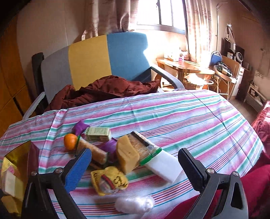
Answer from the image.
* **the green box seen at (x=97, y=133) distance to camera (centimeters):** 27.3
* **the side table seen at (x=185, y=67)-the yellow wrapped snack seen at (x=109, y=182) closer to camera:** yellow wrapped snack
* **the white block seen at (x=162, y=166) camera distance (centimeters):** 20.5
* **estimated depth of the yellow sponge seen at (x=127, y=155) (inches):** 7.4
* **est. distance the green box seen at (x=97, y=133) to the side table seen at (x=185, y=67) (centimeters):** 94.1
